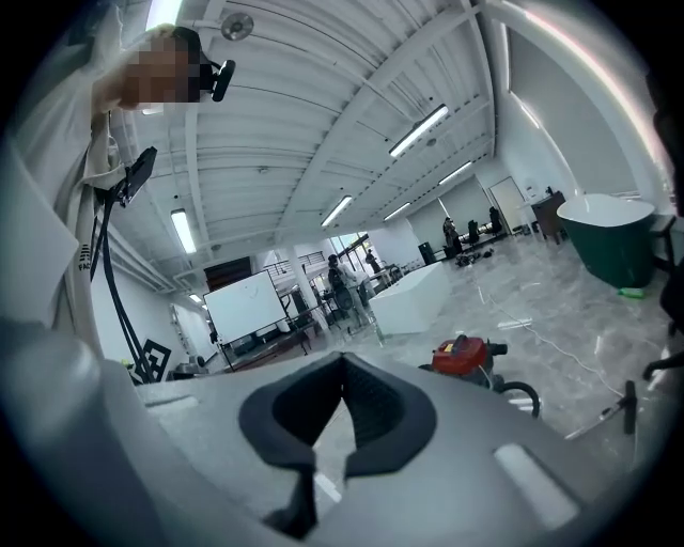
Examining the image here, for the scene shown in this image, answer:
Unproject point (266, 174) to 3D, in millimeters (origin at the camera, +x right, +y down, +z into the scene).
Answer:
(-1191, -1513, 2119)

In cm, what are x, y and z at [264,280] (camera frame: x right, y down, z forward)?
(-136.0, 13.5, 259.0)

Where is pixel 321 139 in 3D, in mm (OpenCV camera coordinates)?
(-329, -1928, 1924)

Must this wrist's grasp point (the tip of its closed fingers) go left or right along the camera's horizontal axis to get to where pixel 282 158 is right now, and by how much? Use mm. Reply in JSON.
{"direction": "left", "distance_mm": 885}

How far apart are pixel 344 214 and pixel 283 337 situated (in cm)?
377.1

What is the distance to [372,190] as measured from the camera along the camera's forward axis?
3.951 meters

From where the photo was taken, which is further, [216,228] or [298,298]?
[298,298]

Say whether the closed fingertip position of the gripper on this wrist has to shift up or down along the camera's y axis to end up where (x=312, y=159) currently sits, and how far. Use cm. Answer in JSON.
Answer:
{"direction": "up", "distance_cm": 181.9}

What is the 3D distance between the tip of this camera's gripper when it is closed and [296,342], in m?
4.137

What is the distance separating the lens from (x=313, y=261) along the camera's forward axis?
4806 millimetres

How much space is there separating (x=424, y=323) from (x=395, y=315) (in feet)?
1.279

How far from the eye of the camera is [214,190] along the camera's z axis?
6.011 feet

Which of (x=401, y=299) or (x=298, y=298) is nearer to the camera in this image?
(x=401, y=299)

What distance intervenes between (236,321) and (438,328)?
293.1 centimetres

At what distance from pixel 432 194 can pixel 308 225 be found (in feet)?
13.418

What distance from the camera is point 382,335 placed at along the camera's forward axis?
217.4 cm

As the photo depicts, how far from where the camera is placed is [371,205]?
469.2 cm

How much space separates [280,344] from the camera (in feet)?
11.519

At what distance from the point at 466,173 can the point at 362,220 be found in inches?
146.94

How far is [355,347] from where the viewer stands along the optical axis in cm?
230.9

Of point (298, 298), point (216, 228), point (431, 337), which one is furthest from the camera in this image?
point (298, 298)

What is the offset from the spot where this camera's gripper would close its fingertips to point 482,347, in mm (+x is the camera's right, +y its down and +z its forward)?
(643, 293, 456)

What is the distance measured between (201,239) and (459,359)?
13.064ft

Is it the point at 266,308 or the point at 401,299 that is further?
the point at 266,308

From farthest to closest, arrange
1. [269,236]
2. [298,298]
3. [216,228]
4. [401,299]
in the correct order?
[298,298]
[269,236]
[216,228]
[401,299]

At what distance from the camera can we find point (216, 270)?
366.7 centimetres

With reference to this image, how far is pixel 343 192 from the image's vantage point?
143.10 inches
